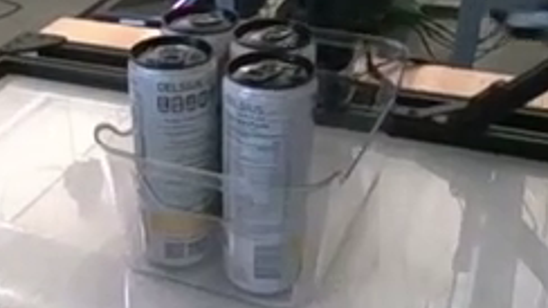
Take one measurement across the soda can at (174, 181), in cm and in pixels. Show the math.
True span ≈ 16.1 cm
Endpoints: (174, 37), (174, 266)
Span in pixels = 266 − 37 = 229 px
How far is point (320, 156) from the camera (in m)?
0.667
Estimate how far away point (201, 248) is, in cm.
52.3
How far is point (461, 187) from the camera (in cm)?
61.7
